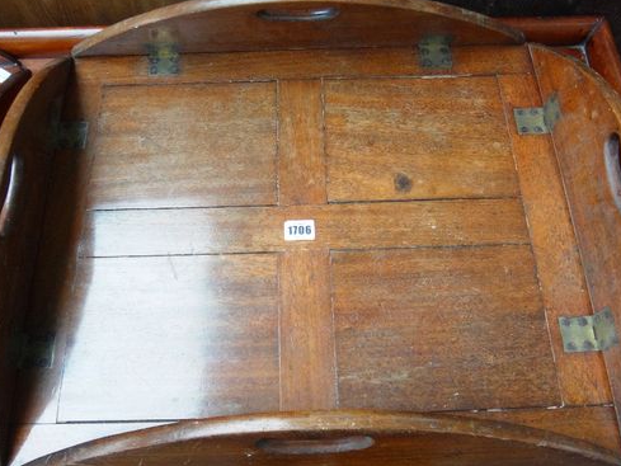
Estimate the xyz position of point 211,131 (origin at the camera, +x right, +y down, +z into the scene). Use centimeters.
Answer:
(-16, -16, 93)

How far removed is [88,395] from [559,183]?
74cm

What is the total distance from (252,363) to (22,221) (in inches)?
15.0

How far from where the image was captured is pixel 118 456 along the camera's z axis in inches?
27.4

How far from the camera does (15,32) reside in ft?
3.51

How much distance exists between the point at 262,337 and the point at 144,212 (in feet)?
0.86

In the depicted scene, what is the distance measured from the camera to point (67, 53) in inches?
42.5

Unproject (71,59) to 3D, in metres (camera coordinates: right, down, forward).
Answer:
(-0.39, -0.29, 0.97)

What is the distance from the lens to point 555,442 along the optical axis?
28.0 inches

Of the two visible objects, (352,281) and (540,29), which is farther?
(540,29)

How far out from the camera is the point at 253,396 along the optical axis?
780 mm

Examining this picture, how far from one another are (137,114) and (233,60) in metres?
0.18

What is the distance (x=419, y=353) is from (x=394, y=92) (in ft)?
1.38

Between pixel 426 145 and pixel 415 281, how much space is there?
223 mm

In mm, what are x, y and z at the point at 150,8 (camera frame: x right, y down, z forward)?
(-349, -490, 1282)

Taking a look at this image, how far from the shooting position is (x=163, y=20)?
2.91 feet

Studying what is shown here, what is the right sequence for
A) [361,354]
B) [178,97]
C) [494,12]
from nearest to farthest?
[361,354]
[178,97]
[494,12]

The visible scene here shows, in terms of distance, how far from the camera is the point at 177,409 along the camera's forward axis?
77 cm

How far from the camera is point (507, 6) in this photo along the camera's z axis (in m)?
1.26

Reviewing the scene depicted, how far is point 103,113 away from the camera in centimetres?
95

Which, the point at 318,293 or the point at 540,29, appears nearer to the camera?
the point at 318,293

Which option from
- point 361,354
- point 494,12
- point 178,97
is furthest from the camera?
point 494,12

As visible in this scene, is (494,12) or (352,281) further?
(494,12)
